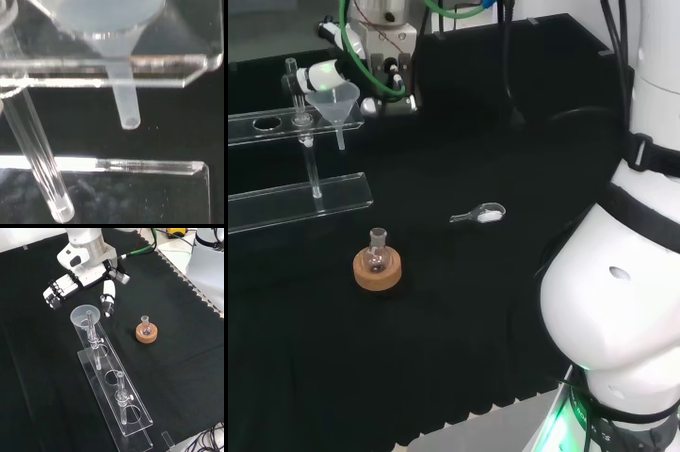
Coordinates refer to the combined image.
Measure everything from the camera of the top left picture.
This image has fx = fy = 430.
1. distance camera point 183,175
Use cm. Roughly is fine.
Depth: 32 cm.
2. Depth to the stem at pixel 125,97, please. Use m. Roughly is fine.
Around 0.20 m.
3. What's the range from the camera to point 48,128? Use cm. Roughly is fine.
It's 37 cm away.
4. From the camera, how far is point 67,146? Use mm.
354 mm, roughly.
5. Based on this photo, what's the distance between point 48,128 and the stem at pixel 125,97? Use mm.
Best guess: 183 mm.
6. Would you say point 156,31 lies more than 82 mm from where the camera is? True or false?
True.
